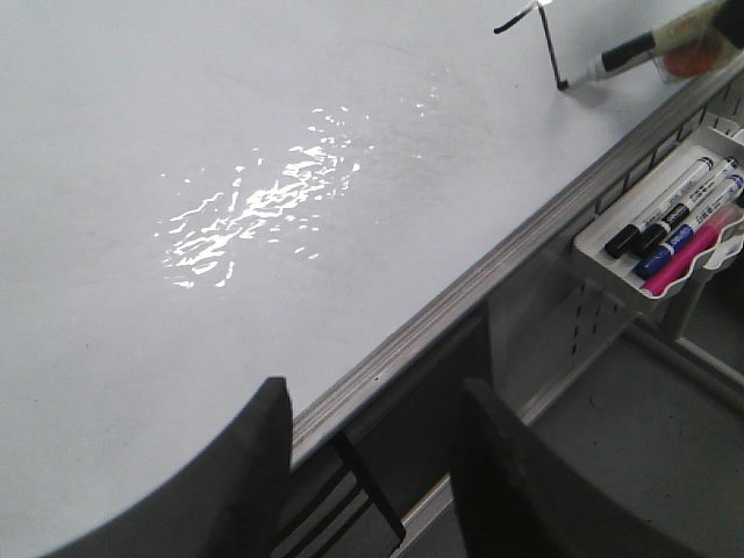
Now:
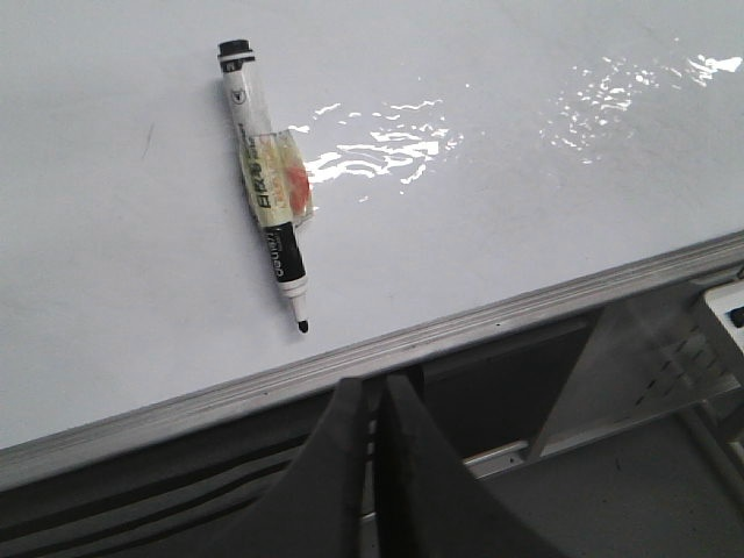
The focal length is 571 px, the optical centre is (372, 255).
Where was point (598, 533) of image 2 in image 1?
[601, 475]
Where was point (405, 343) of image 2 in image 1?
[292, 440]
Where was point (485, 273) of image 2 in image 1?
[343, 335]
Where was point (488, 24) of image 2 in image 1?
[236, 104]
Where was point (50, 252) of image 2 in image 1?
out of view
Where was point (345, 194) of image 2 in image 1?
[162, 325]
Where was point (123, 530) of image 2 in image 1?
out of view
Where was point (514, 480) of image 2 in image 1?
hidden
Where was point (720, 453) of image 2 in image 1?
[674, 352]
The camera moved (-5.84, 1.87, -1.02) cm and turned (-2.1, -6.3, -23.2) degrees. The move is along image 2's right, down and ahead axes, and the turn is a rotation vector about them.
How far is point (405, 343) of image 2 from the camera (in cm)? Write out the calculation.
Match in image 1: (292, 440)
Lens distortion: small
With the camera's turn undone = (292, 440) rotated by (2.1, 6.3, 23.2) degrees = (294, 382)
Parallax in x = 294 - 405 = -111 px
Pixels from centre = 294 - 372 = -78 px
Depth = (focal length * move right - pixels from centre * move ahead) / parallax = (571 * (-5.84) - (-78) * (-1.02)) / (-111) = (-3334.64 - 79.56) / (-111) = -3414.2 / (-111) = 30.8 cm
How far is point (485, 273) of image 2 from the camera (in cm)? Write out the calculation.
Match in image 1: (343, 335)
Lens distortion: small
With the camera's turn undone = (343, 335) rotated by (2.1, 6.3, 23.2) degrees = (379, 309)
Parallax in x = 379 - 485 = -106 px
Pixels from centre = 379 - 372 = 7 px
Depth = (focal length * move right - pixels from centre * move ahead) / parallax = (571 * (-5.84) - 7 * (-1.02)) / (-106) = (-3334.64 - (-7.14)) / (-106) = -3327.5 / (-106) = 31.4 cm
